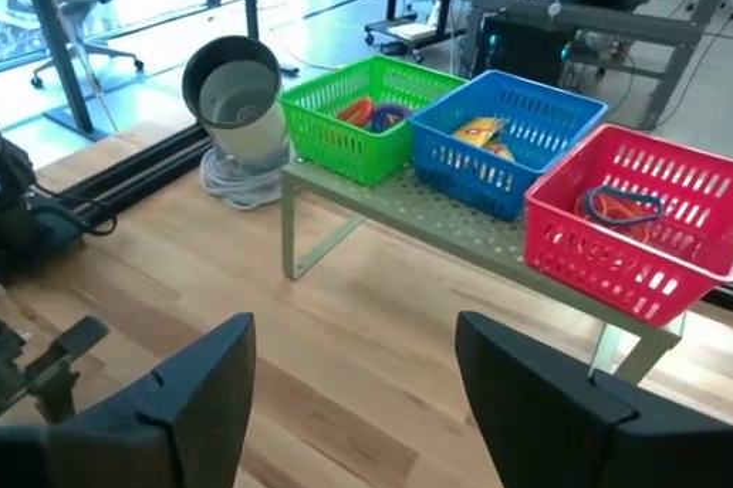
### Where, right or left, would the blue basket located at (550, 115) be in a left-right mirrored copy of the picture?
left

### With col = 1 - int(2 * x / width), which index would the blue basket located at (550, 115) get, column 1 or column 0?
column 0

